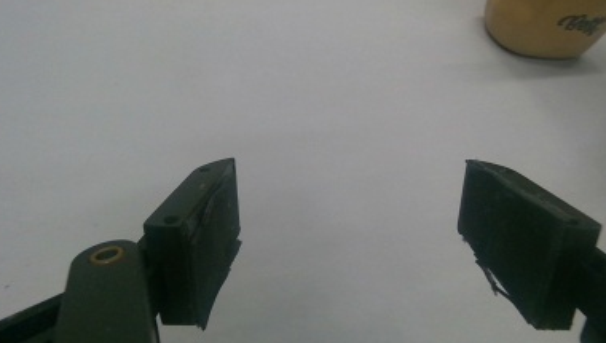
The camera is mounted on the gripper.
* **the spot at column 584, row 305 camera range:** 65 millimetres
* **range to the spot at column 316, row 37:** 243 millimetres
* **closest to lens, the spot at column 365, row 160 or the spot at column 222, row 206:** the spot at column 222, row 206
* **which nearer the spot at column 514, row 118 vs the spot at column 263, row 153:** the spot at column 263, row 153
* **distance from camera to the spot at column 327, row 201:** 164 millimetres
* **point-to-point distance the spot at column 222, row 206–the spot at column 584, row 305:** 81 millimetres
